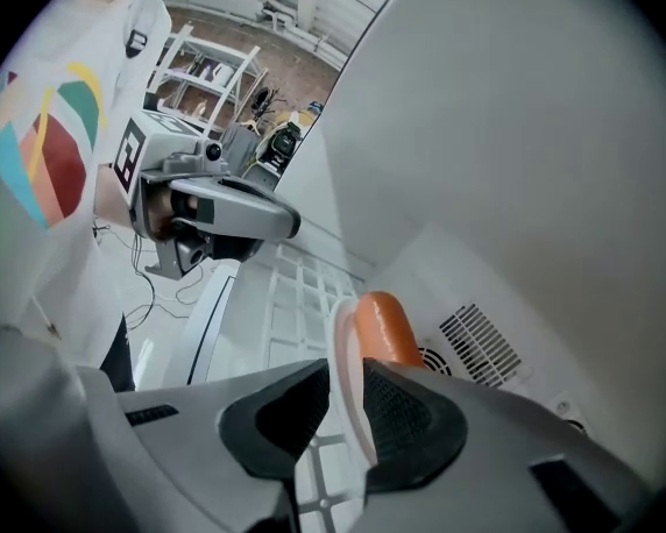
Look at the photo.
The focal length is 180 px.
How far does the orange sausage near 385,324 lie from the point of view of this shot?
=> 0.126 metres.
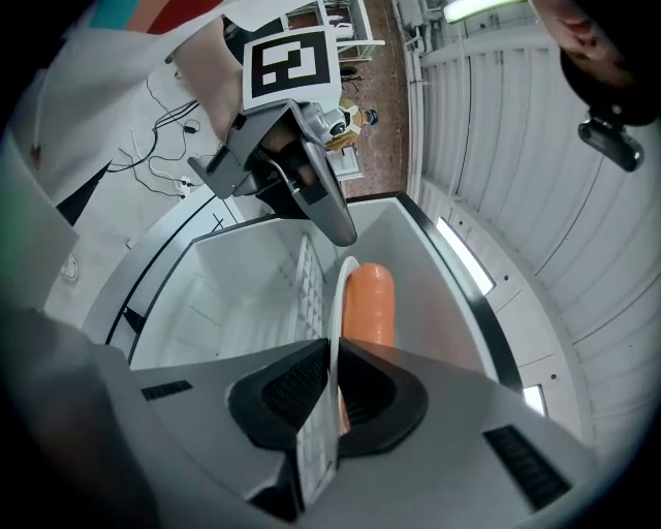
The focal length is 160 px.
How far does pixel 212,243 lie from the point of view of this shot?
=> 0.264 metres.
